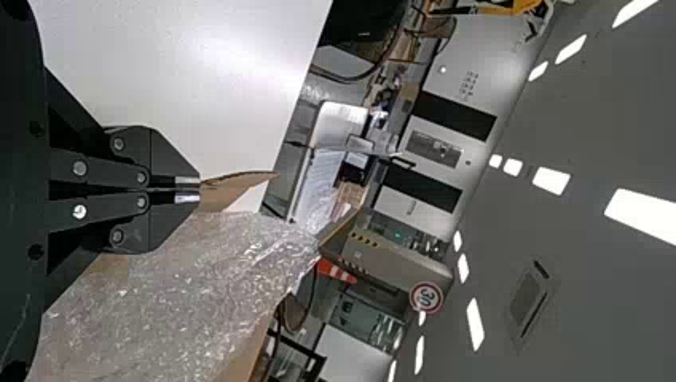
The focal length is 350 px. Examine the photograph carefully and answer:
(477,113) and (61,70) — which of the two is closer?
(61,70)

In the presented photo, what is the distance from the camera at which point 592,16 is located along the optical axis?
6.07 metres

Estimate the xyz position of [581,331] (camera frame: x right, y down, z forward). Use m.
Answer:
(1.974, 1.161, 2.779)

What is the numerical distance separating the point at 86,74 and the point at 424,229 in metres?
10.37

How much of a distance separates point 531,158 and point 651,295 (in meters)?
4.24

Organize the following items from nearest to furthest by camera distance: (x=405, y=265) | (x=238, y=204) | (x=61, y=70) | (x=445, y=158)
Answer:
(x=61, y=70)
(x=238, y=204)
(x=405, y=265)
(x=445, y=158)

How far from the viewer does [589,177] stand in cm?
374.4

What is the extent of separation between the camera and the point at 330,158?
1.25 meters

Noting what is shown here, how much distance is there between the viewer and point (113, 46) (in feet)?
0.80

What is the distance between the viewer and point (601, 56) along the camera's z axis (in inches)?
191.96

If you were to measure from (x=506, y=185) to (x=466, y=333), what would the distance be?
310.0 centimetres

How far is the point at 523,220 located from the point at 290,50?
5.47 meters

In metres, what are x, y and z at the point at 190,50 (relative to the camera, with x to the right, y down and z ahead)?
(-0.133, -0.126, 0.307)

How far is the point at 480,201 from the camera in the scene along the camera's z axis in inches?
335.95

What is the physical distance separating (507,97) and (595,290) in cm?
738.4

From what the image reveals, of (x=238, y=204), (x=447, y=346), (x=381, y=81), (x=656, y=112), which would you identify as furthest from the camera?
(x=447, y=346)

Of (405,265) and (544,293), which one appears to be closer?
(544,293)

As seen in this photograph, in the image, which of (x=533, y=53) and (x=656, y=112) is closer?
(x=656, y=112)

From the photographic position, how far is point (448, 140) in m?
9.66

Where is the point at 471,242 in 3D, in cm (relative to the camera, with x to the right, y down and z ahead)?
(296.1, 118.7, 768.5)

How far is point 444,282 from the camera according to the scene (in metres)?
7.92

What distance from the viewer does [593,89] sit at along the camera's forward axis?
463.5cm

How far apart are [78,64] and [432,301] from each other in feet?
16.53
